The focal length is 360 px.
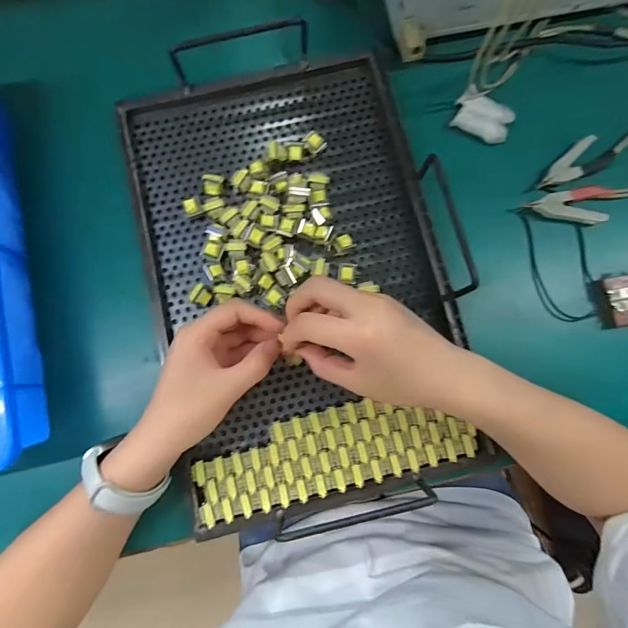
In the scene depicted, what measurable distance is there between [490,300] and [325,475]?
0.822ft

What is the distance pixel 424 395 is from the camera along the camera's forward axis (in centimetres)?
25.8

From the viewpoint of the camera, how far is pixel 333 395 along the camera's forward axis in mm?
338

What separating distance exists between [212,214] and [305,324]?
176mm

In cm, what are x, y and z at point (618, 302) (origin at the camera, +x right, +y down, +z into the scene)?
(29.4, -1.1, 34.8)

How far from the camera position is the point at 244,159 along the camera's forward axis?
0.369 meters

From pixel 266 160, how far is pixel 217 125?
0.071 m

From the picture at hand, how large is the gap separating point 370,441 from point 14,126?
0.474m

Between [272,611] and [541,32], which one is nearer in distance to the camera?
[272,611]

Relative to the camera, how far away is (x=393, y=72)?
1.226 ft

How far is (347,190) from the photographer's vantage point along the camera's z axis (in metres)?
0.367

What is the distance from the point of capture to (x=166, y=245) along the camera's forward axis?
35.7cm

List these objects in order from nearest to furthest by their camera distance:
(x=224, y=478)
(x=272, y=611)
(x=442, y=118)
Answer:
(x=224, y=478)
(x=272, y=611)
(x=442, y=118)

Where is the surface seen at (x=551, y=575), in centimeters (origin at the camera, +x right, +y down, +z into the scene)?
(26.4, 29.1, 40.1)

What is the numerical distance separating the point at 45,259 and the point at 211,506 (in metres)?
0.287

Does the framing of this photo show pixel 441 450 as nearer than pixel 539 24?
Yes

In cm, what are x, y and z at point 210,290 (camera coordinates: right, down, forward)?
(-9.7, -2.2, 33.9)

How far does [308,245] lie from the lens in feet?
1.170

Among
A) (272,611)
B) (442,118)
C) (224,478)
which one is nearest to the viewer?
(224,478)

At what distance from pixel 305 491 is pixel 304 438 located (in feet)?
0.142

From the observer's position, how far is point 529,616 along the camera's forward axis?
0.274m

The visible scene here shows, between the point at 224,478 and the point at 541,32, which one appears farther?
the point at 541,32

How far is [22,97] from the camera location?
1.288 feet
